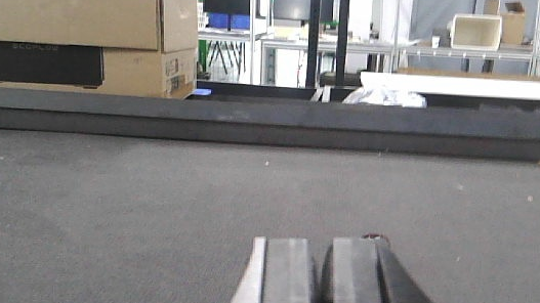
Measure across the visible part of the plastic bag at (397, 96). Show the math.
Actual size ~ 24.2 cm
Edge pixels: (350, 94), (424, 98)
Size in pixels = sqrt((424 - 350)**2 + (98 - 94)**2) = 74 px
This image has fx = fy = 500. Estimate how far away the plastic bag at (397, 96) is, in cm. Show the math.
Depth = focal length * actual size / size in pixels = 500 * 24.2 / 74 = 163.5 cm
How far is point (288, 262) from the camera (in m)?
0.101
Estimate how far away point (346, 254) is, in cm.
10.5
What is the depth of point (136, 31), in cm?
92.1
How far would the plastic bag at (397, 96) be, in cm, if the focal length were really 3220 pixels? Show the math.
Depth = focal length * actual size / size in pixels = 3220 * 24.2 / 74 = 1053.0 cm
